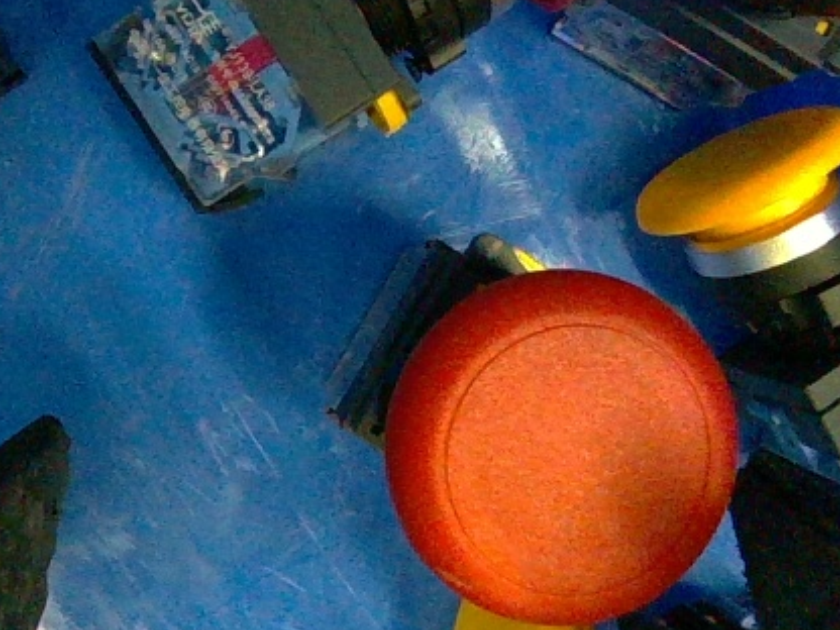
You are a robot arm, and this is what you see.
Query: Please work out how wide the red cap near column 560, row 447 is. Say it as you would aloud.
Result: Four centimetres
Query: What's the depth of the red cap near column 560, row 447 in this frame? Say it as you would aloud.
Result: Eight centimetres
